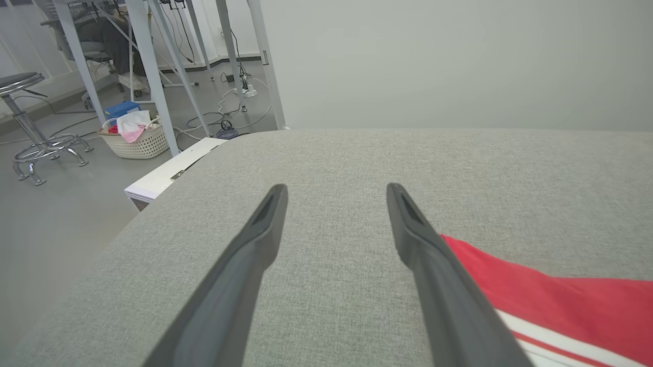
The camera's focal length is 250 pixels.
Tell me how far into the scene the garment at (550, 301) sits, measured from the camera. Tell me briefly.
In camera coordinates, the garment at (550, 301) has a depth of 15.6 cm.
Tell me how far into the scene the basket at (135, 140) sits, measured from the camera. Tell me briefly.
In camera coordinates, the basket at (135, 140) has a depth of 115.0 cm.
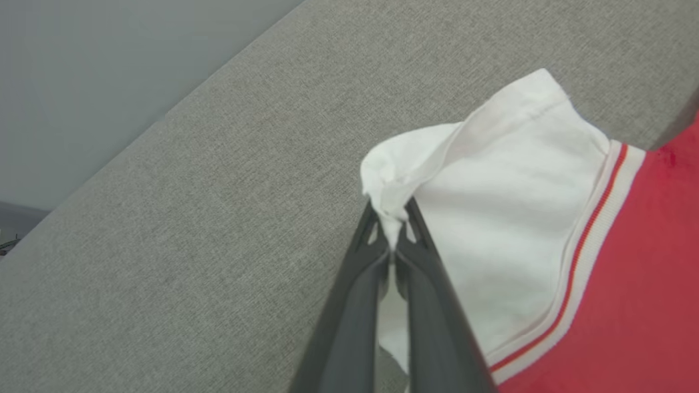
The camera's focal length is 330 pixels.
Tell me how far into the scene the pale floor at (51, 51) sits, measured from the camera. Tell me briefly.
In camera coordinates, the pale floor at (51, 51) has a depth of 34.5 cm.
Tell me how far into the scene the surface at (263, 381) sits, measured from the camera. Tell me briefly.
In camera coordinates, the surface at (263, 381) has a depth of 16.7 cm.
